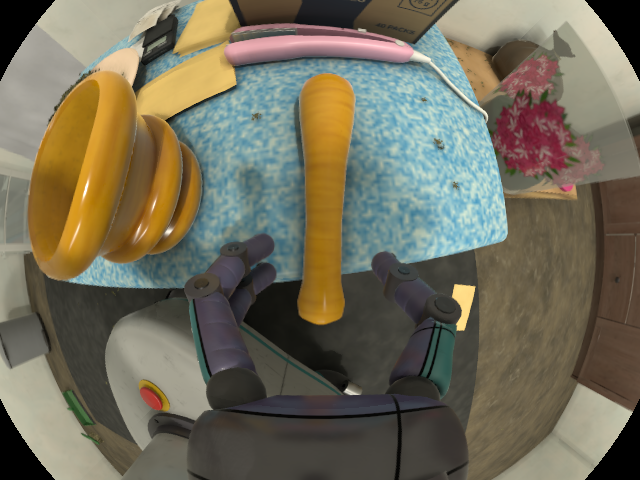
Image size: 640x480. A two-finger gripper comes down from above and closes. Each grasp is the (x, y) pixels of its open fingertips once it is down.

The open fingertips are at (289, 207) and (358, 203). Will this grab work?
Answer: Yes

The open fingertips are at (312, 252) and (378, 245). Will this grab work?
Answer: No

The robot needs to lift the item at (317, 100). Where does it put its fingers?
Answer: [[288, 196], [359, 197]]

